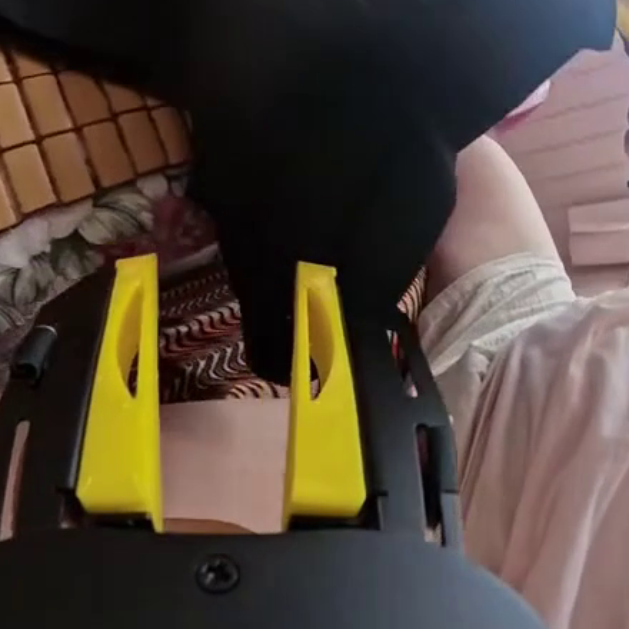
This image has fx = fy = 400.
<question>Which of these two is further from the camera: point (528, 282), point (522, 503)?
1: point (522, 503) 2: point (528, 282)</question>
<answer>2</answer>
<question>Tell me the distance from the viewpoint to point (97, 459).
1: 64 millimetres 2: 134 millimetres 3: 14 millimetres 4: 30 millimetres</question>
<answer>1</answer>
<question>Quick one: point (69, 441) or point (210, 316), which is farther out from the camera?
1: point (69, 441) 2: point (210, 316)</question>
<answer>2</answer>
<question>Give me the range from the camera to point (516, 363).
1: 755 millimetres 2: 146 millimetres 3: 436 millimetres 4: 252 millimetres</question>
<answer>4</answer>
